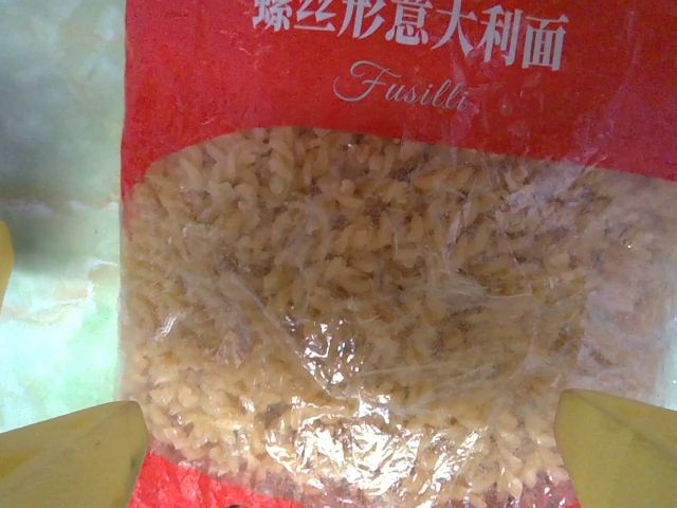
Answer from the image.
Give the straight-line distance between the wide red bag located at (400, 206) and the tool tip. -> 5.1 cm
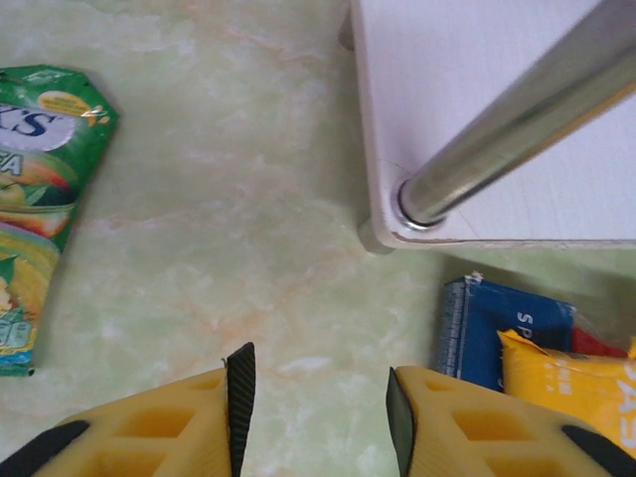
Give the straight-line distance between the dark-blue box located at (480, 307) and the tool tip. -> 15.9 cm
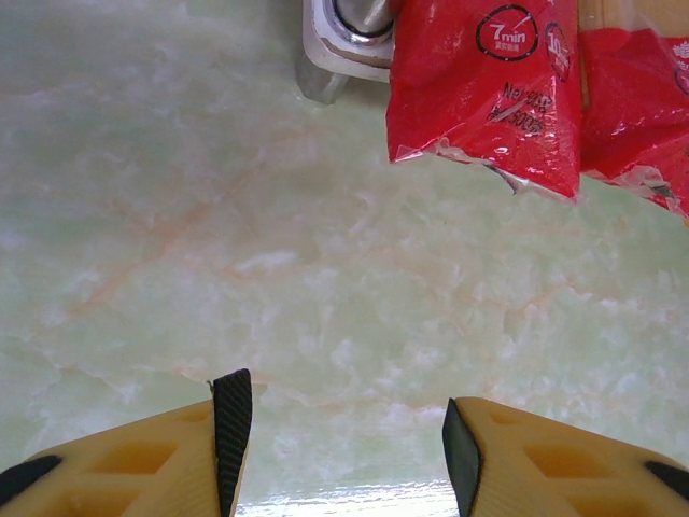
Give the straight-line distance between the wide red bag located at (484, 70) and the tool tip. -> 11.2 cm
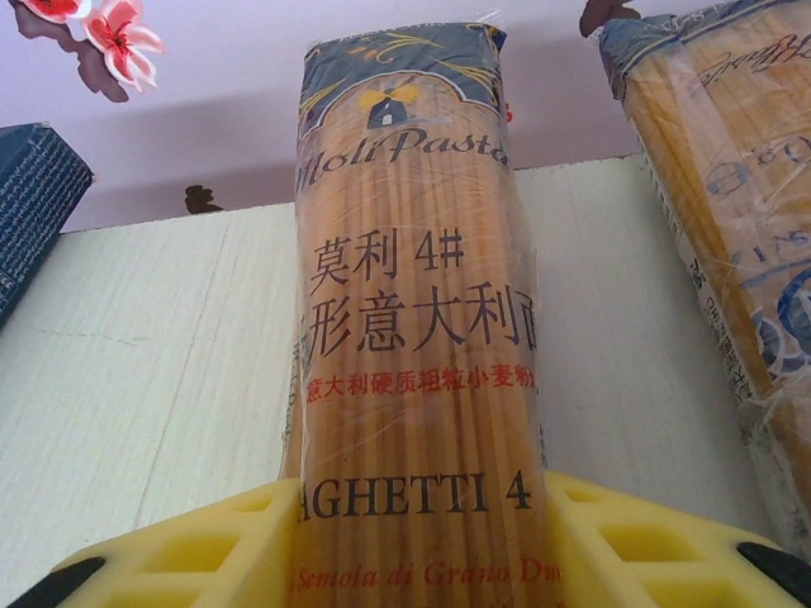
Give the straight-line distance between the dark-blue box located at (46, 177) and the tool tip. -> 20.1 cm
